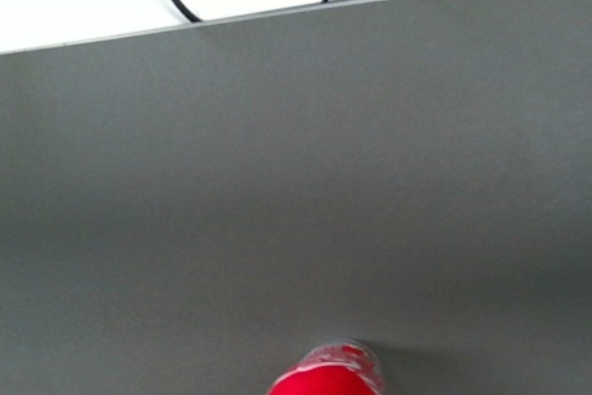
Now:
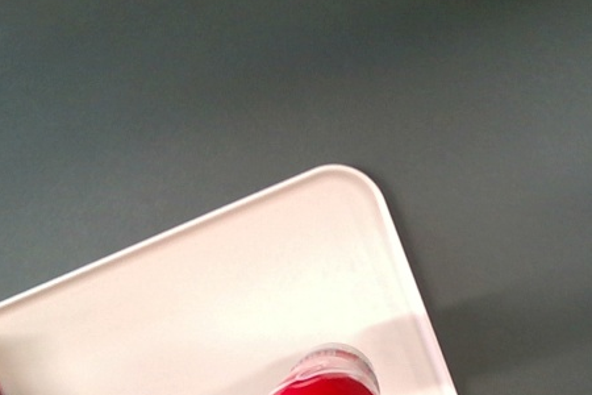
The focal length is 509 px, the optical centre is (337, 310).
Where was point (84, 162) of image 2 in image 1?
out of view
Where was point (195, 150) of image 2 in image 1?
[25, 388]
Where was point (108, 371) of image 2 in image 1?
out of view
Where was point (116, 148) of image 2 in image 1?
out of view
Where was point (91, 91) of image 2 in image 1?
out of view
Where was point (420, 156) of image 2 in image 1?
out of view
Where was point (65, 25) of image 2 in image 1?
out of view
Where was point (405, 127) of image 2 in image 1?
out of view
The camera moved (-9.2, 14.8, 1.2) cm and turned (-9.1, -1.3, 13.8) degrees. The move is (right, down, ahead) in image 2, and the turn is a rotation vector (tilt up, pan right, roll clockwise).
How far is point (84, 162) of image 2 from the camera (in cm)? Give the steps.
Match in image 1: out of view, so can't triangulate
Depth ≈ 33.3 cm
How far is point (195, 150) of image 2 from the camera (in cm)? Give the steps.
Match in image 1: (25, 388)
Lens distortion: small
With the camera's turn undone = (25, 388) rotated by (9.1, 1.3, -13.8) degrees = (64, 375)
Shift in y = 375 - 150 = 225 px
Pixels from centre = 375 - 310 = 65 px
Depth = (focal length × move down - pixels from centre × move ahead) / shift = (509 × 14.8 - 65 × 1.2) / 225 = (7533.2 - 78) / 225 = 7455.2 / 225 = 33.1 cm
